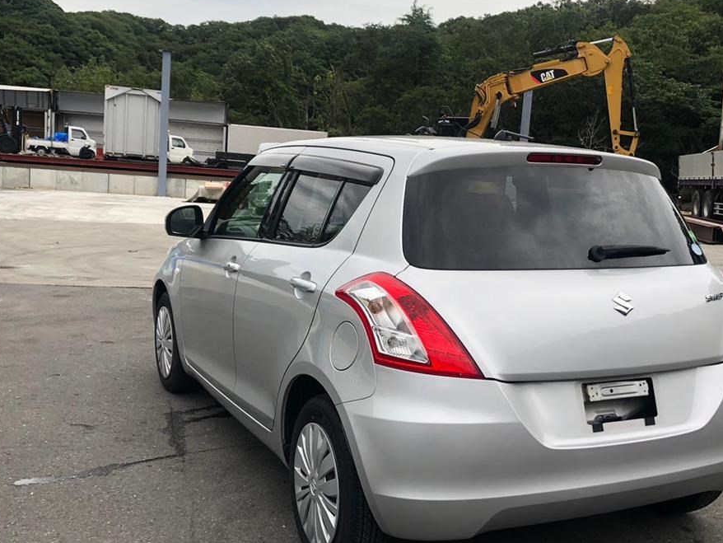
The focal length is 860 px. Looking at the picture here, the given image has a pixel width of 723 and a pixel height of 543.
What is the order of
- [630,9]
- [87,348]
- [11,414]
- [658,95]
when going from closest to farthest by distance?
[11,414] → [87,348] → [658,95] → [630,9]

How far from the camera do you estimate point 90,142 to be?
44.4m

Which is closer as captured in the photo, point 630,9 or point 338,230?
point 338,230

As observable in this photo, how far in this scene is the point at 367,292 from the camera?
10.0 ft

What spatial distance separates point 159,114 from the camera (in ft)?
133

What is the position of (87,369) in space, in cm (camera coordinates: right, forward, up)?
(-204, 652, -73)

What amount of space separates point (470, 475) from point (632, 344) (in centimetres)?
76

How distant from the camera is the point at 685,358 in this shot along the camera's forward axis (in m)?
3.11

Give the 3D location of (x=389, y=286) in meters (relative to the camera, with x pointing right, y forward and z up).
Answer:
(0.10, 3.01, -0.05)

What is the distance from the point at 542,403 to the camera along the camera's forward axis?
2.88 metres

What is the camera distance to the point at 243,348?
412cm

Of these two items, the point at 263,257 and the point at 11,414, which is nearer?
the point at 263,257

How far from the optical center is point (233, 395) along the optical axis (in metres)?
4.29

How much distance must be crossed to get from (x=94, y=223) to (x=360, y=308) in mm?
16927

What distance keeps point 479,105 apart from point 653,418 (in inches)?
786

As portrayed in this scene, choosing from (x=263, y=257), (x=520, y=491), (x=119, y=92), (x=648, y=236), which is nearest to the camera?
(x=520, y=491)

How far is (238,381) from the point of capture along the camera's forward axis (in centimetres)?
421

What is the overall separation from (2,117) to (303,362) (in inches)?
1655

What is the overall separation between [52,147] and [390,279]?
145 ft

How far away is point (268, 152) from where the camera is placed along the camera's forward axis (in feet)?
15.3

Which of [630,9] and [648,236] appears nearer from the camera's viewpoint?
[648,236]

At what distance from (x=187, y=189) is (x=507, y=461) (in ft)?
105

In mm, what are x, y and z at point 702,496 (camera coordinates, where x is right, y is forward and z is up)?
(1487, 3648, -982)
